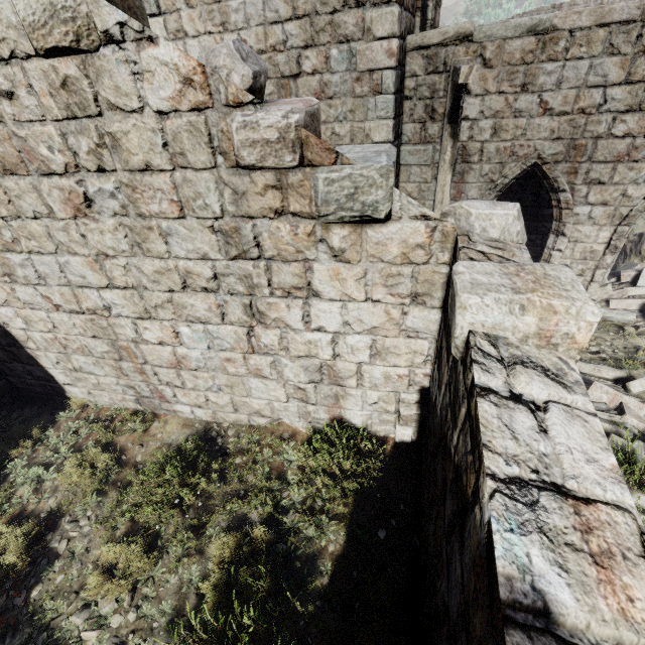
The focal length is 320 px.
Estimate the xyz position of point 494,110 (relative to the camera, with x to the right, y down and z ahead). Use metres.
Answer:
(3.47, -4.29, 6.52)

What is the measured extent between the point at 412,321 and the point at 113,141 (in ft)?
11.7

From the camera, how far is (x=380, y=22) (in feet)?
18.0

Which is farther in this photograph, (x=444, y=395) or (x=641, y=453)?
(x=641, y=453)

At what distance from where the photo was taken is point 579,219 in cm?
704

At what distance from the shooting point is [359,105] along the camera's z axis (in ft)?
20.9

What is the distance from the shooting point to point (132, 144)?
123 inches

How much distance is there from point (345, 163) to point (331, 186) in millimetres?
225

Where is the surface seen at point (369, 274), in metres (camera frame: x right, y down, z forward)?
(0.49, -0.51, 3.41)

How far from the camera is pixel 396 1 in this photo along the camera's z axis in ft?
17.6

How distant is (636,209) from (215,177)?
26.8 feet

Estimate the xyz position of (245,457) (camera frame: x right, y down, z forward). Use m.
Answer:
(-1.20, 2.09, 5.01)

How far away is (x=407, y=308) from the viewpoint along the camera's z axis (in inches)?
140

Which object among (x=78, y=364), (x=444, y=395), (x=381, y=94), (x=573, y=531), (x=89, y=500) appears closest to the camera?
(x=573, y=531)

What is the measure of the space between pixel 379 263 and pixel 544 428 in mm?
2126

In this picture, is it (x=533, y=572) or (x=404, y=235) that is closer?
(x=533, y=572)

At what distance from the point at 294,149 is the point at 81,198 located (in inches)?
102

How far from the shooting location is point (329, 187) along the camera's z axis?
9.46 ft

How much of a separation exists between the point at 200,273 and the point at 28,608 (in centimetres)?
449

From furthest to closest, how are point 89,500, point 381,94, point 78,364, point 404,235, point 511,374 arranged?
point 381,94 > point 78,364 > point 89,500 > point 404,235 > point 511,374

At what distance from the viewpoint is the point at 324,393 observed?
4691mm

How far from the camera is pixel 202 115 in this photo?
112 inches

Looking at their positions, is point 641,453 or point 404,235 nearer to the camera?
point 404,235
